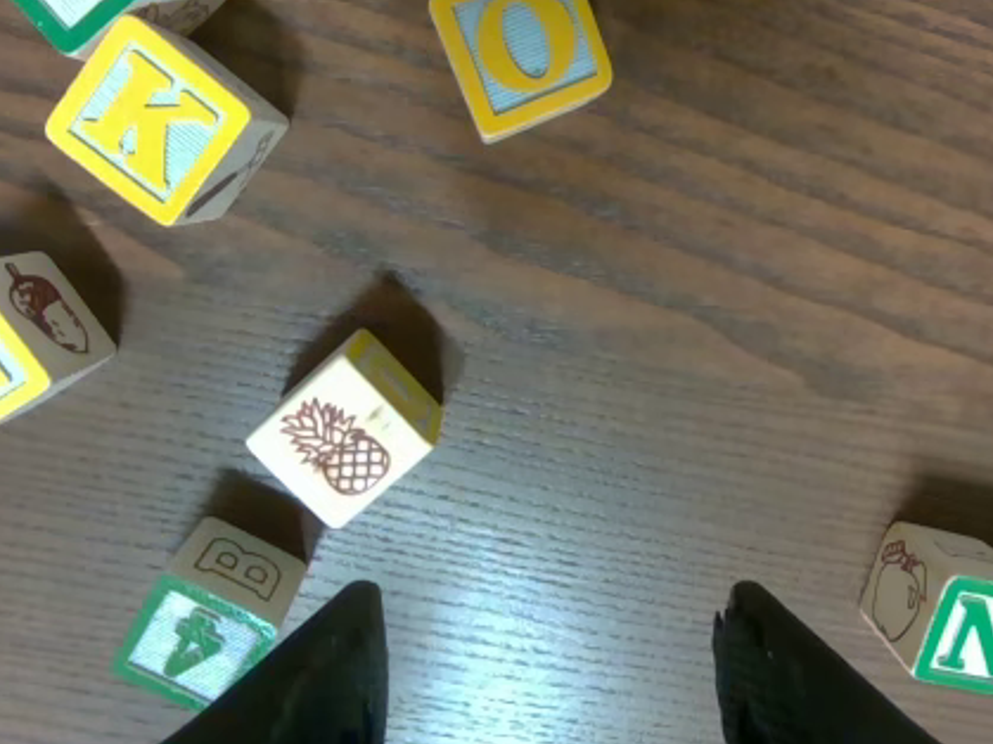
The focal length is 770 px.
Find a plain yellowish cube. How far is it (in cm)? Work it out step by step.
Location: (517, 24)
Opposite edges: (453, 70), (591, 14)
Size in pixels = √((591 - 453)² + (70 - 14)²) = 149 px
True size ≈ 2.9 cm
Distance = focal length × true size / size in pixels = 770 × 2.9 / 149 = 15.0 cm
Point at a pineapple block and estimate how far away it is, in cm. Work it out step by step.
Location: (347, 434)
Opposite edges: (292, 491), (409, 373)
Size in pixels = √((409 - 292)² + (491 - 373)²) = 166 px
True size ≈ 3.8 cm
Distance = focal length × true size / size in pixels = 770 × 3.8 / 166 = 17.6 cm
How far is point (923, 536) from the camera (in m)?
0.210
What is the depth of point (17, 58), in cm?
17.4
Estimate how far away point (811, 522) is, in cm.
21.4
